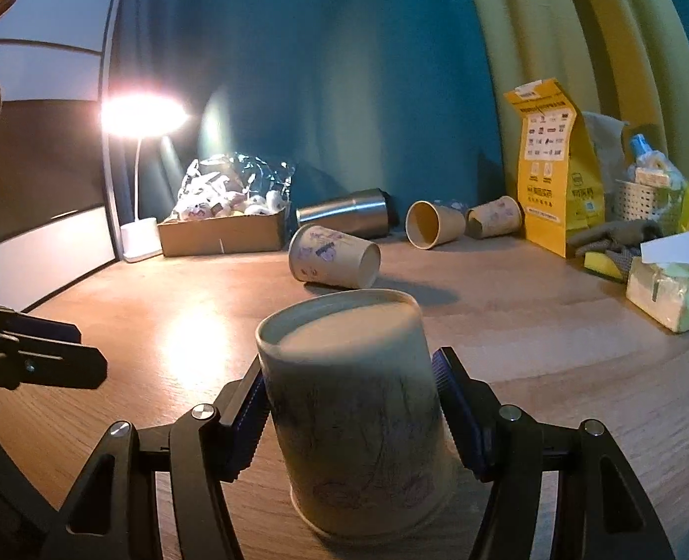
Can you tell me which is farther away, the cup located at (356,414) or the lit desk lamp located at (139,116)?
The lit desk lamp
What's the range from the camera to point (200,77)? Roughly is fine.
0.48 m
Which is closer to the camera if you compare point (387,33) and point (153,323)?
Point (153,323)
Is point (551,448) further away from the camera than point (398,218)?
No
